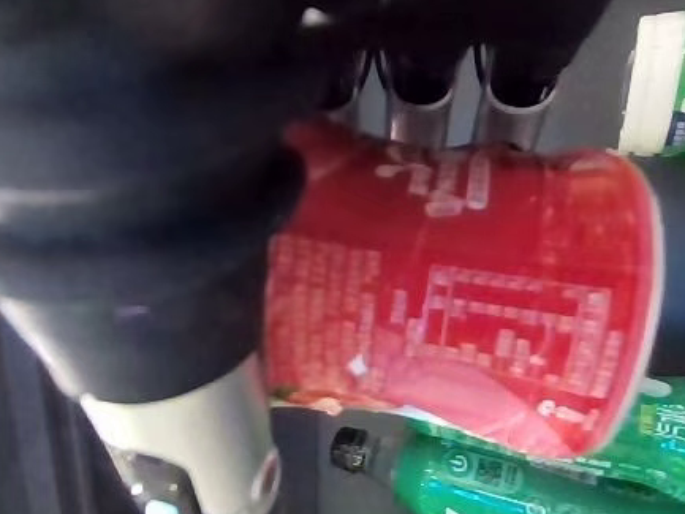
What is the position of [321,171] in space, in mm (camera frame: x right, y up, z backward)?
(-4, 17, -94)

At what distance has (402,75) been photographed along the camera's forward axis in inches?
4.92

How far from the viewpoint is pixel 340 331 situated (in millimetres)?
90

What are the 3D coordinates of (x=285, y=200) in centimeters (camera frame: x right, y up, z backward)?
(-0.8, 0.8, -6.4)

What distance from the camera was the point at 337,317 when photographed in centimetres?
9.0

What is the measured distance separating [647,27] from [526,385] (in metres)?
0.18

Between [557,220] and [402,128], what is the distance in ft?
0.21

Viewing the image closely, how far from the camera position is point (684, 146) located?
19.9cm

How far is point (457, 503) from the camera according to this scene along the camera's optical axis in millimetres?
294

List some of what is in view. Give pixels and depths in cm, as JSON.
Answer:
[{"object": "red cup", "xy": [467, 283], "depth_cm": 8.8}, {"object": "white cap", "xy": [652, 84], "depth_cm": 19.0}]

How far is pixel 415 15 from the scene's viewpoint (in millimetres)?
75

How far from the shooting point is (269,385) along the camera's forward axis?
0.290 ft

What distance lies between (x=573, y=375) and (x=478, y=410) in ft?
0.06

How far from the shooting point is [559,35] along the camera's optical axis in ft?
0.28

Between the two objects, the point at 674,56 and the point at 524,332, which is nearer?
the point at 524,332

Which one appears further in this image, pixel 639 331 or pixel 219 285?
pixel 639 331
